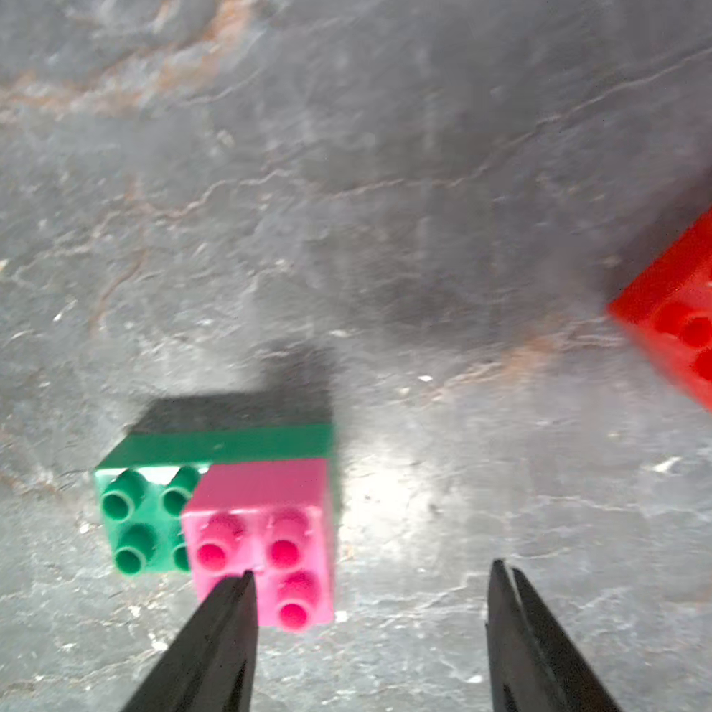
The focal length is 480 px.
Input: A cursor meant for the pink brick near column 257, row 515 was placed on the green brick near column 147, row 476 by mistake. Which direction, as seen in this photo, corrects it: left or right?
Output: right
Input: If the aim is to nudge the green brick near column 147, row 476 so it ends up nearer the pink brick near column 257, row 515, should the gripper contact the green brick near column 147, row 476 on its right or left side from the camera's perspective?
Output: left
